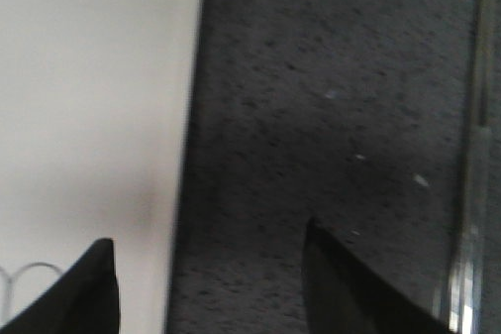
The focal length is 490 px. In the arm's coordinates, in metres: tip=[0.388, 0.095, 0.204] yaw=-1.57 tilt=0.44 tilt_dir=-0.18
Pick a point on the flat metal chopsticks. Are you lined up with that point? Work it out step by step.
Flat metal chopsticks: pixel (475, 157)
Spot straight below the gripper: (195, 227)
Offset right in the picture ≈ 0.128 m
Offset up in the picture ≈ 0.027 m
Picture right, in the arm's axes = (cos(yaw), sin(yaw)) = (cos(-1.57), sin(-1.57)) = (0.001, -1.000)
Picture up, in the arm's axes = (-sin(yaw), cos(yaw)) = (1.000, 0.001)
Move = offset right × picture right + offset up × picture up = 0.128 × (0.001, -1.000) + 0.027 × (1.000, 0.001) = (0.027, -0.128) m
New position = tip + move = (0.388, 0.095) + (0.027, -0.128) = (0.415, -0.033) m
Distance to move = √(0.027² + (-0.128)²) = 0.131 m
Lined up (within 0.02 m)? 0.131 ≥ 0.02, so no
